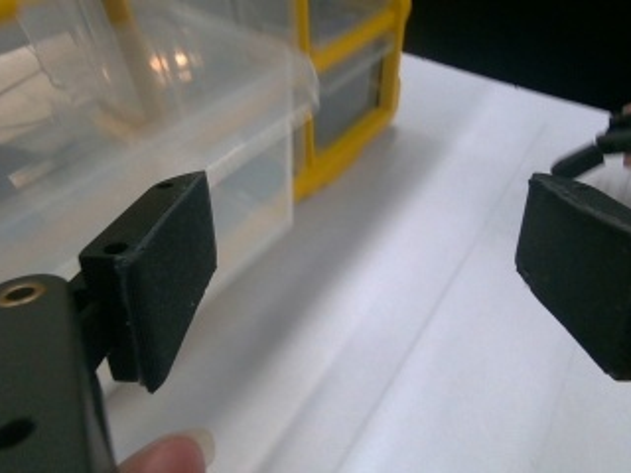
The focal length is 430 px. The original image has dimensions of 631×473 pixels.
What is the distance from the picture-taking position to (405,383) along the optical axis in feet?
0.88

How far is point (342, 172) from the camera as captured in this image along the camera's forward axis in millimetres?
406

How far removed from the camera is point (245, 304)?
0.31 meters

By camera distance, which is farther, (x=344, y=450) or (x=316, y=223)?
(x=316, y=223)

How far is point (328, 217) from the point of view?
14.47 inches

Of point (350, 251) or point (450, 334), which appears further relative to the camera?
point (350, 251)

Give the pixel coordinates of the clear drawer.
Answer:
(99, 127)

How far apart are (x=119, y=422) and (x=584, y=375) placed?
291 mm

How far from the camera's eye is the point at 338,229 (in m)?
0.36

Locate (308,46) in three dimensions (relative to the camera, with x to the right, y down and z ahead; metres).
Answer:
(-0.004, -0.132, 0.298)

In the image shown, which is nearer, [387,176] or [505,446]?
[505,446]

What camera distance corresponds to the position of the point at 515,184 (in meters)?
0.40

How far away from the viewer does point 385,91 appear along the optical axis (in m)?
0.43

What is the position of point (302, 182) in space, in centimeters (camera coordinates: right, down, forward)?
(-1.0, -4.5, 36.1)

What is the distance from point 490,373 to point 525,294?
7.5 centimetres

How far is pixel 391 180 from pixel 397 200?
1.06 inches

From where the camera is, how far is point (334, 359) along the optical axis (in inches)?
11.04

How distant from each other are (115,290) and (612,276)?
91 millimetres
